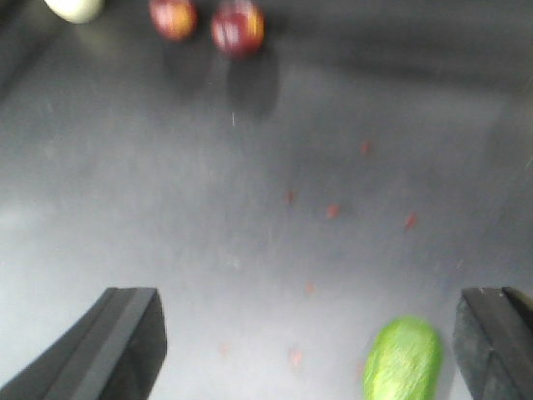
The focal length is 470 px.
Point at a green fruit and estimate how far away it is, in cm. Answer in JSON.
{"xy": [402, 368], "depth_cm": 33.2}
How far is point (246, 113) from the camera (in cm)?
55.6
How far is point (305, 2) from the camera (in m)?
0.63
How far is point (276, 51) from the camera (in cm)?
59.7
